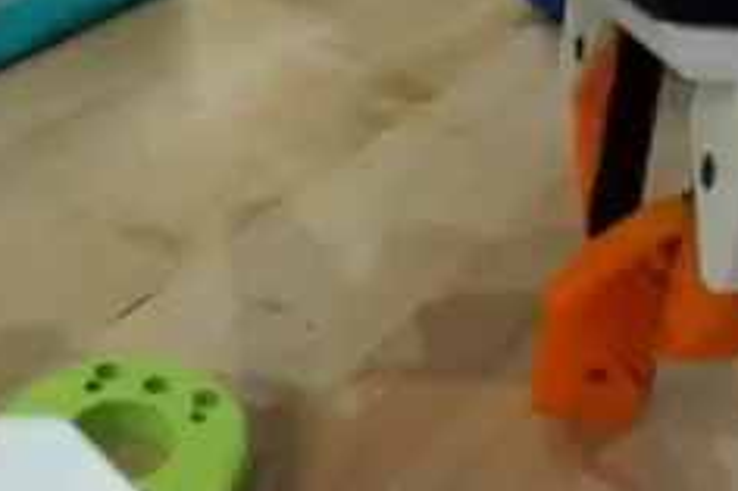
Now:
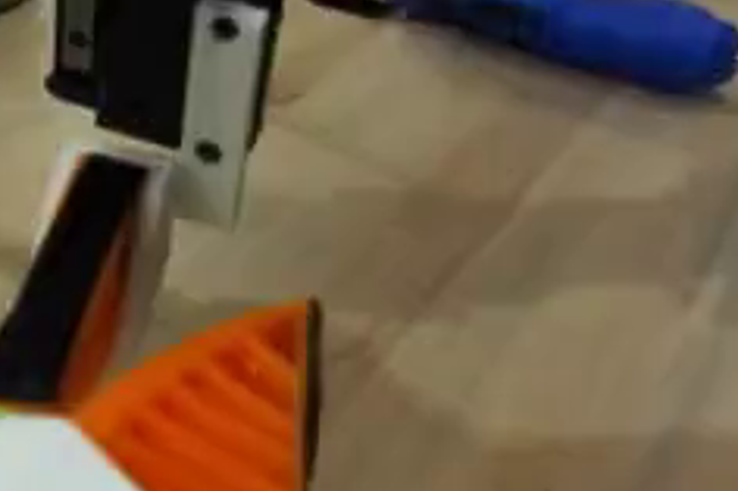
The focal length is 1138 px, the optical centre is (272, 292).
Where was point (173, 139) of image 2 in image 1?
moved
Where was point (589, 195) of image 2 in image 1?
hidden
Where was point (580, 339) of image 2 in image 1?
hidden
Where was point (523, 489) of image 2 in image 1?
out of view
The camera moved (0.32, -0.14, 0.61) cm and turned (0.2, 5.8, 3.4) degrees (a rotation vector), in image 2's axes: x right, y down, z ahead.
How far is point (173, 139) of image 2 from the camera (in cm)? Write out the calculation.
Match in image 1: it moved, so can't triangulate
Depth by eye ~ 32.3 cm
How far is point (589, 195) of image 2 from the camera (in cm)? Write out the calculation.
Match in image 1: hidden, so can't triangulate
Depth by eye ~ 54.0 cm
